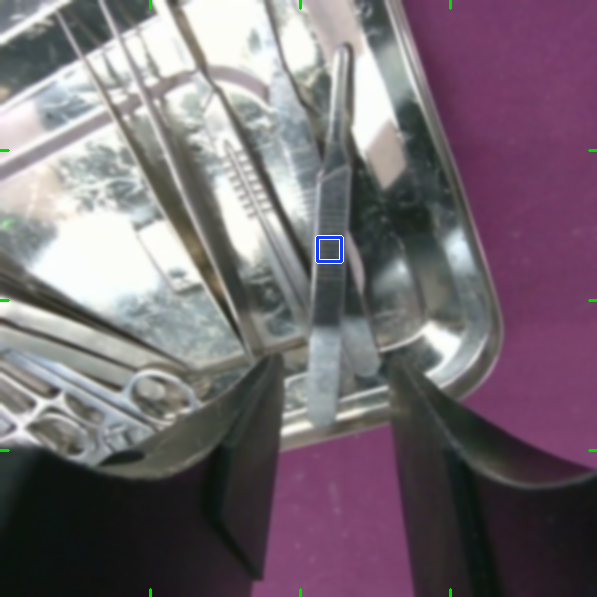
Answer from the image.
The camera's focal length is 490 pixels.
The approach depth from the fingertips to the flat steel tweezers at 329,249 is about 3.0 cm.
